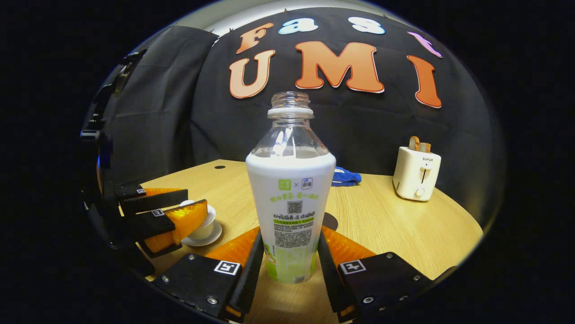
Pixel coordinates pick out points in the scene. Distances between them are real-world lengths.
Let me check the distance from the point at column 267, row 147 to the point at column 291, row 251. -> 9.0 cm
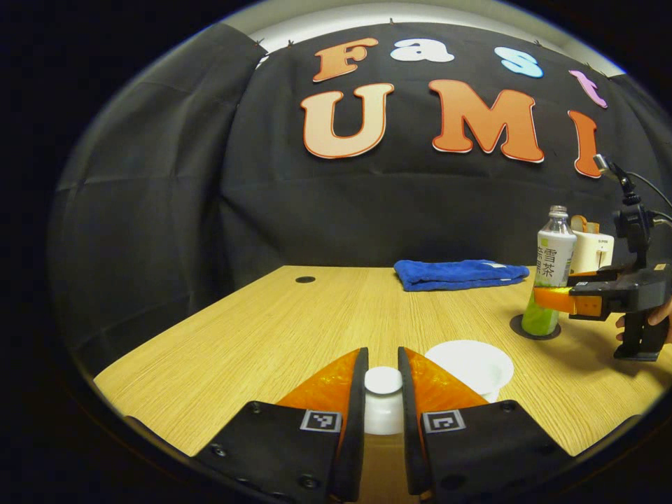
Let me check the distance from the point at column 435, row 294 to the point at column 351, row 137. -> 58.4 cm
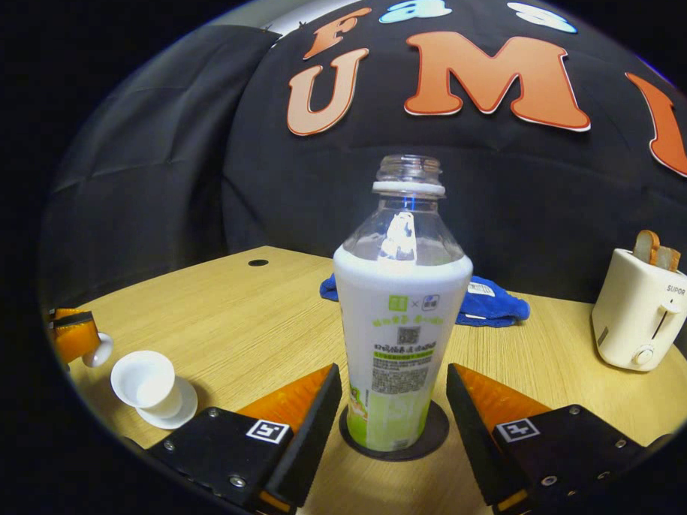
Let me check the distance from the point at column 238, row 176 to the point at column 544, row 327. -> 99.0 cm
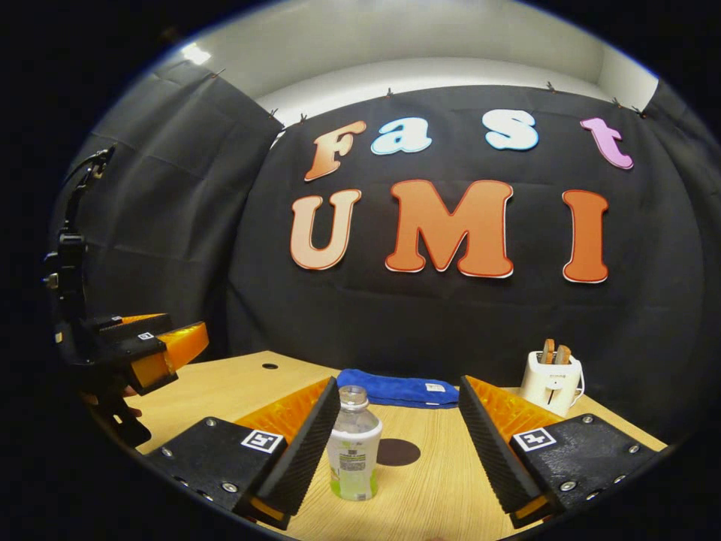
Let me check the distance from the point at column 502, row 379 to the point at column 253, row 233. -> 114.9 cm
